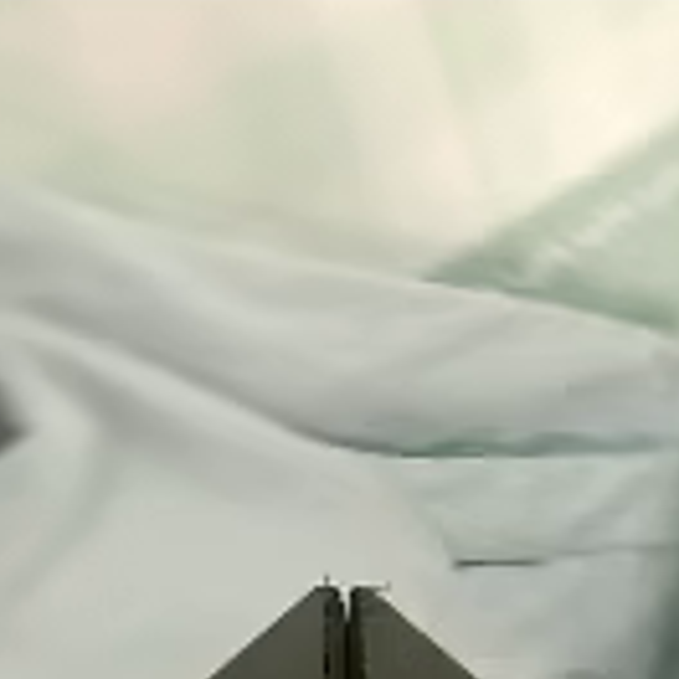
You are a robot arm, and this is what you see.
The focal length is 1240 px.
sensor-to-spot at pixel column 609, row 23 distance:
43.2 centimetres
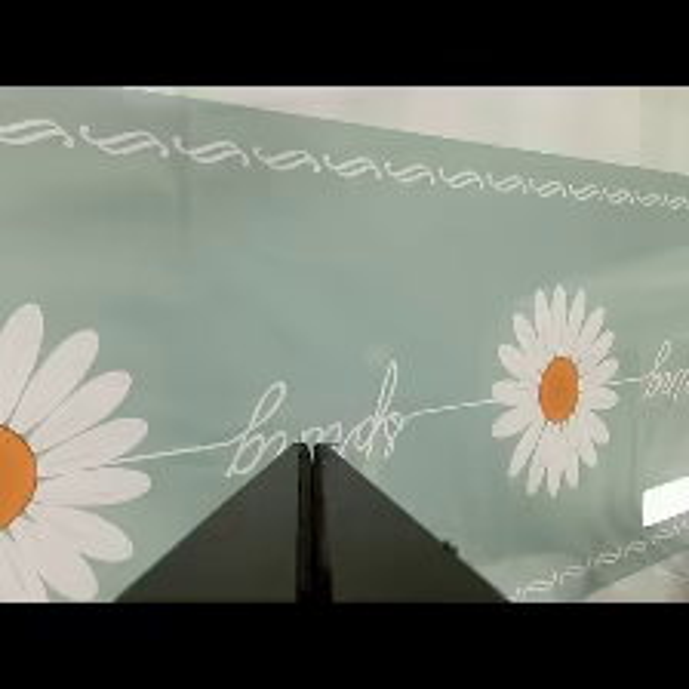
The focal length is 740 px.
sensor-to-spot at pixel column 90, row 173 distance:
25.8 centimetres
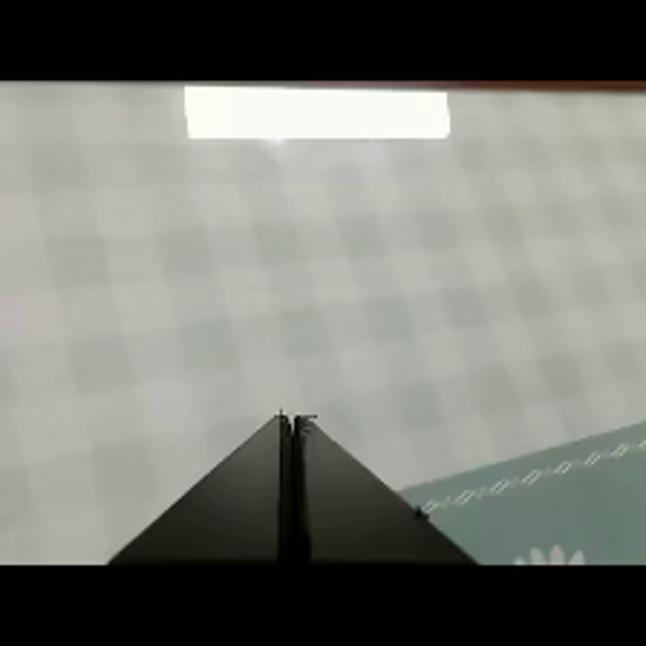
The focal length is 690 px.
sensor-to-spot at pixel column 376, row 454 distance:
51.3 centimetres
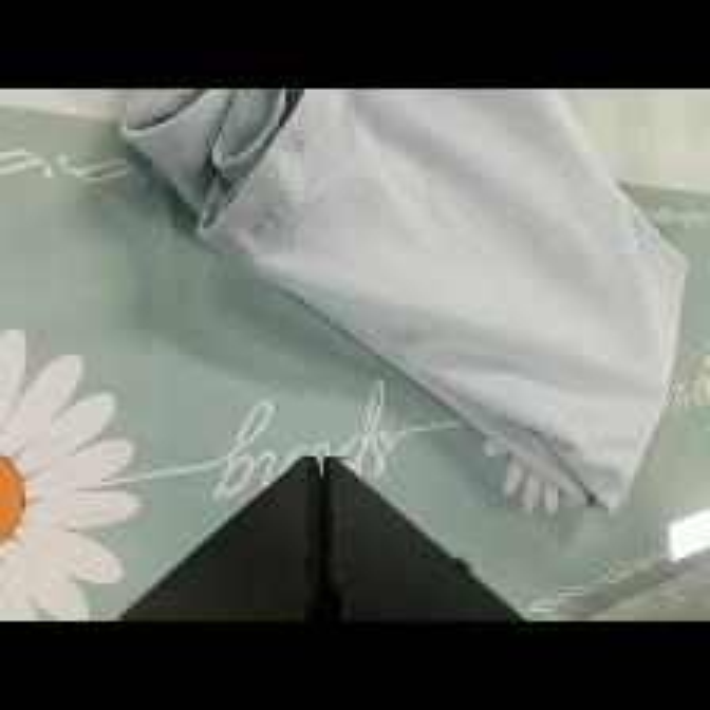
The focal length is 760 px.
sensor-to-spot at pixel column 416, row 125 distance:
34.1 centimetres
